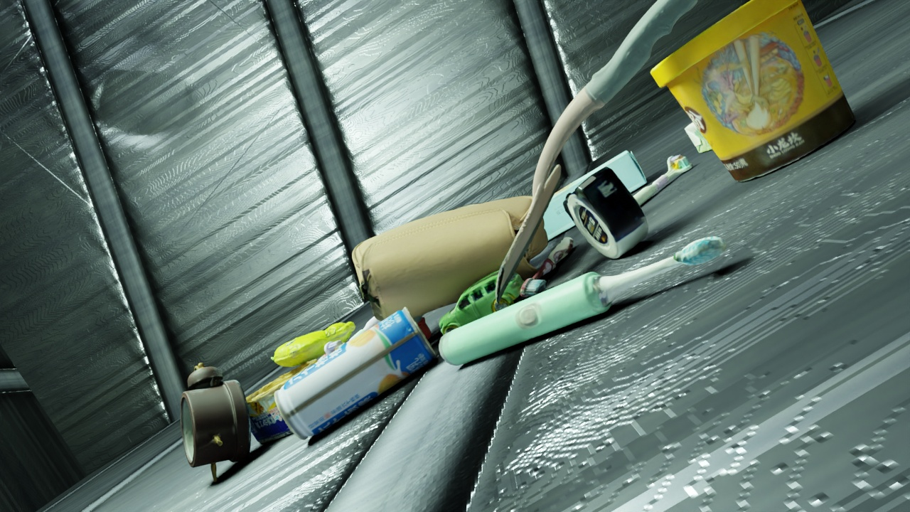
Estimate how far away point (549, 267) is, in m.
0.624
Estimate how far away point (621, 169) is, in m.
0.889
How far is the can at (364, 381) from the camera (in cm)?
56.3
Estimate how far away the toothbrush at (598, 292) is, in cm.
40.7
